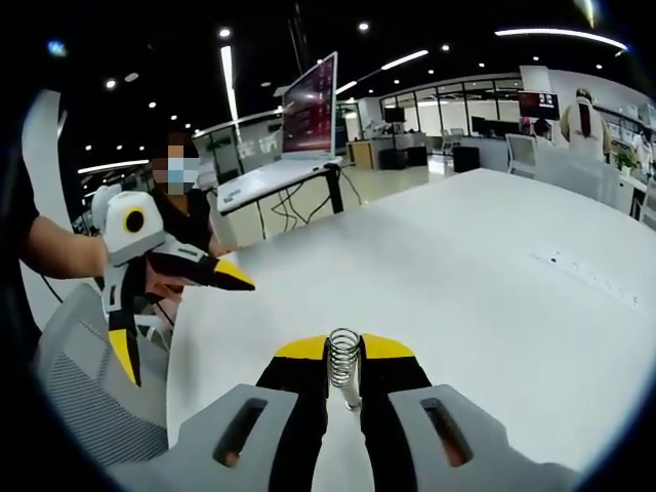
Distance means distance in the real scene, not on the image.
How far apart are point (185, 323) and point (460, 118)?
19.921 ft

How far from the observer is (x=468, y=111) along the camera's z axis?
3943mm

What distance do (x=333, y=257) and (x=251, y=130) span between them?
5.755 metres

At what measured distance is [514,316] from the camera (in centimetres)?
18.5

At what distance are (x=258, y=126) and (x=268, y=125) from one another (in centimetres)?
24.6

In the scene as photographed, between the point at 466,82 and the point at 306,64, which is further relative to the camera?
the point at 466,82

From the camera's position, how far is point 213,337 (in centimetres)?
25.1

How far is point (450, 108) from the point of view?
4.260 m

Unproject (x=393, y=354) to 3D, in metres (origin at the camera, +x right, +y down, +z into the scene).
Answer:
(0.025, 0.050, 0.086)

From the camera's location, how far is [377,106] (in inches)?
207.97

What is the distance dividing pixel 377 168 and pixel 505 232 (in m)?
4.687

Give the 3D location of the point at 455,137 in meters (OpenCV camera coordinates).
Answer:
(2.761, -2.418, 4.073)

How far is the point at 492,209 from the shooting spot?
0.442 meters

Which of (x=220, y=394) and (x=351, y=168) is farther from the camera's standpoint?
(x=351, y=168)

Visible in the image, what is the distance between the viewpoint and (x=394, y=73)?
428.3 centimetres

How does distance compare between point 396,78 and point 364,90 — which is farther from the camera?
point 364,90

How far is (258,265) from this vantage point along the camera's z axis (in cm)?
41.6
